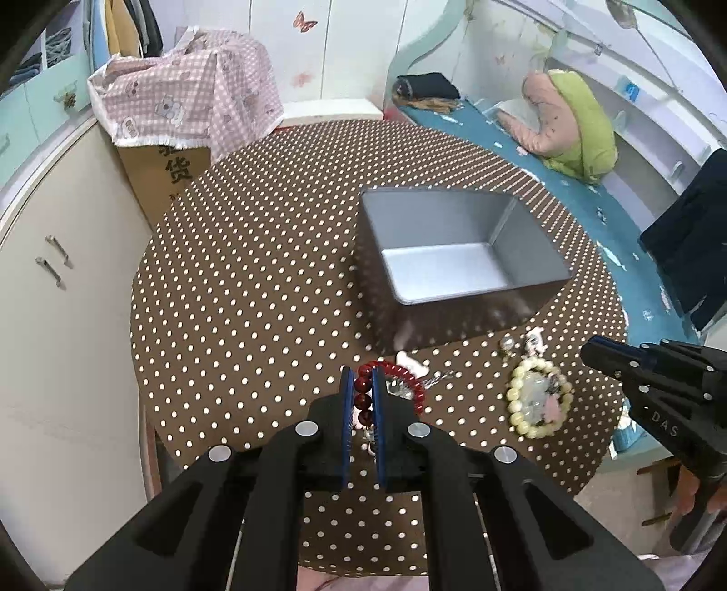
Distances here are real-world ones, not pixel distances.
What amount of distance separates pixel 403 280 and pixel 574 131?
4.851 ft

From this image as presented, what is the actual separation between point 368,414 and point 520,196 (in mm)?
375

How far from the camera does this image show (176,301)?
0.654 feet

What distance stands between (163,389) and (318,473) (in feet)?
0.55

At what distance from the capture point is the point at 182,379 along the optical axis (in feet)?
0.55

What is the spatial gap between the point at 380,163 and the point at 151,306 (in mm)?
309

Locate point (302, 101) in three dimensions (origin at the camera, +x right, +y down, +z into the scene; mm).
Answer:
(-349, -1145, 1255)

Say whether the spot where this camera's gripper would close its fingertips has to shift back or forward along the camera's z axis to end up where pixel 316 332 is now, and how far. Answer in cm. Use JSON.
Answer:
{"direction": "forward", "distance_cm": 7.0}

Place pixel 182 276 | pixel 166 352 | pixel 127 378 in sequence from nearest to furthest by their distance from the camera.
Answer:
pixel 166 352 → pixel 182 276 → pixel 127 378

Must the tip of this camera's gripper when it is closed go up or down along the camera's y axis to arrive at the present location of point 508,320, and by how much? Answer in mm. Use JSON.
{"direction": "up", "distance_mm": 23}

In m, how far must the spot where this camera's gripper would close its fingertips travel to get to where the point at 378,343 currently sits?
0.06

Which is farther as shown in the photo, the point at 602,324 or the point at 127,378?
the point at 127,378

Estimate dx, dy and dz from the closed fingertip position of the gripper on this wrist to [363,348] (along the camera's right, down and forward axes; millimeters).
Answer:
(-1, -4, 67)

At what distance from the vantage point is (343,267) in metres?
0.23

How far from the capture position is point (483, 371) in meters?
0.20

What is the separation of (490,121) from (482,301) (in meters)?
1.73

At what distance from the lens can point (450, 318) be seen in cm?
16.5

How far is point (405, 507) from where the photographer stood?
0.14 m

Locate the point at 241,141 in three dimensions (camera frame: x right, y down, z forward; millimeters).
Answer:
(-391, -517, 717)

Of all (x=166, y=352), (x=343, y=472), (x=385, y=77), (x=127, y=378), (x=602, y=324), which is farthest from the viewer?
(x=385, y=77)

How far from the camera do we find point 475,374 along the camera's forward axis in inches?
7.72

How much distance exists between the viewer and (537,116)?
104.4cm

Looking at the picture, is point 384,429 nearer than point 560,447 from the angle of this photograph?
Yes

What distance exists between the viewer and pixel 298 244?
0.24 metres

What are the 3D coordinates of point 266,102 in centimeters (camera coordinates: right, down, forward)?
(-45.7, -93.6, 99.4)

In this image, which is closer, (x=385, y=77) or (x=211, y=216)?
(x=211, y=216)

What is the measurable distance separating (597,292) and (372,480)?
1.064 feet
